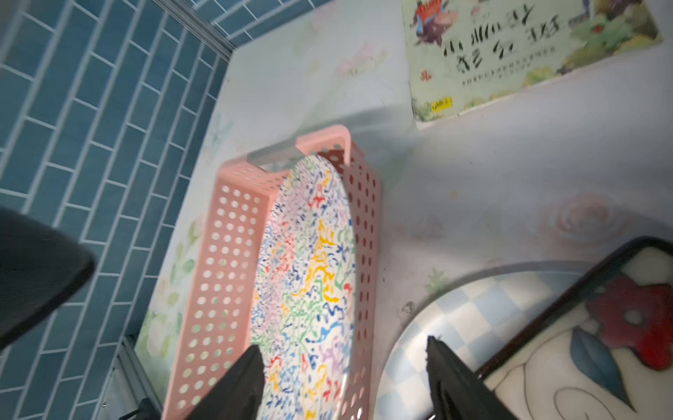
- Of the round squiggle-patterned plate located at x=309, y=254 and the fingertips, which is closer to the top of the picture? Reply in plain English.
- The round squiggle-patterned plate located at x=309, y=254 is nearer the top of the picture than the fingertips.
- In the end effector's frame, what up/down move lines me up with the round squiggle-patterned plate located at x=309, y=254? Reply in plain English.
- The TCP, moving up or down in the gripper's own frame to center on the round squiggle-patterned plate located at x=309, y=254, needs to go 1.3 inches down.
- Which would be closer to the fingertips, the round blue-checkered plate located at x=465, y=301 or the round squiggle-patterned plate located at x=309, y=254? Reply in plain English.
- The round squiggle-patterned plate is nearest.
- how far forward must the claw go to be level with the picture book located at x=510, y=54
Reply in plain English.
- About 7.8 inches.
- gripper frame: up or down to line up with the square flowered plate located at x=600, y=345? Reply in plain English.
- In the end effector's frame, the vertical direction toward the square flowered plate located at x=600, y=345 is down.
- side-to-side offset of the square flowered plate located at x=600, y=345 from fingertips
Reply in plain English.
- 6.3 inches right to line up with the square flowered plate located at x=600, y=345.
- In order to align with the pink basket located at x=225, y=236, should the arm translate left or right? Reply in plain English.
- Should be left.
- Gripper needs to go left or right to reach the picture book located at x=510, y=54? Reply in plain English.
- right
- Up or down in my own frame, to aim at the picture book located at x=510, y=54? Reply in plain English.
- It's up.
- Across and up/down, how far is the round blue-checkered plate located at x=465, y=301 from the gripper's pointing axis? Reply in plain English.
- The sideways and vertical offset from the gripper's axis to the round blue-checkered plate located at x=465, y=301 is 4.0 inches right and 2.2 inches down.
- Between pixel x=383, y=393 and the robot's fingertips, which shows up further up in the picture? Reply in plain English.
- The robot's fingertips are further up in the picture.
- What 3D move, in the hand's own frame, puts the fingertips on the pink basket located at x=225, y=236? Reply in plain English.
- The hand-frame displacement from the fingertips to the pink basket located at x=225, y=236 is 6.3 inches left, 3.1 inches down and 8.6 inches forward.
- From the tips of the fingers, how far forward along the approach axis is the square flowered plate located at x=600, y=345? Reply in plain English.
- 1.4 inches or so.
